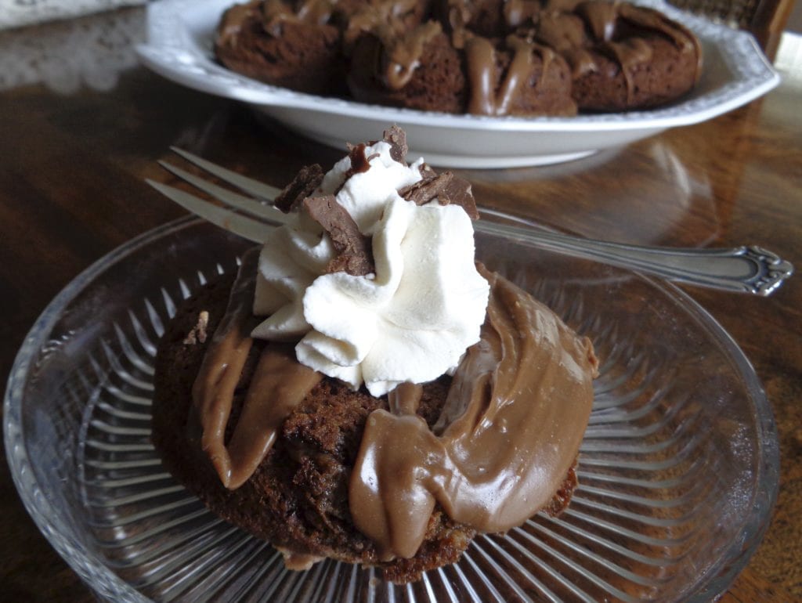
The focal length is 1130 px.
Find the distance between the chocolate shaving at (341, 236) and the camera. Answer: roughly 23.3 cm
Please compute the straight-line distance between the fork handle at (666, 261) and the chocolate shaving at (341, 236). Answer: roughly 9.6 cm
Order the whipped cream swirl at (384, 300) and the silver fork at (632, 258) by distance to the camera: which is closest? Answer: the whipped cream swirl
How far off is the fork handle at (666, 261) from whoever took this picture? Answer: roughly 28.7 cm
